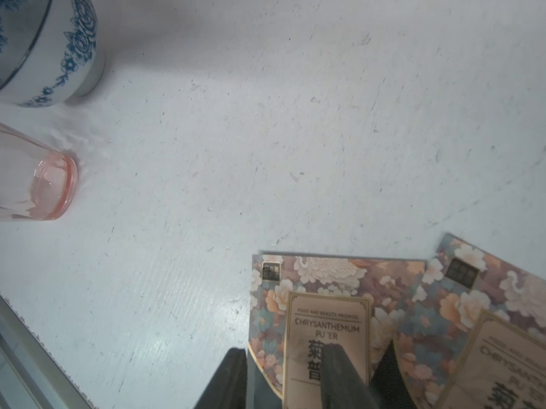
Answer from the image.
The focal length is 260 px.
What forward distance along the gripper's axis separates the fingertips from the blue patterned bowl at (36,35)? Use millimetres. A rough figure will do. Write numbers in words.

One hundred thirty-three millimetres

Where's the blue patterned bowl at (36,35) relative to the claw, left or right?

Left

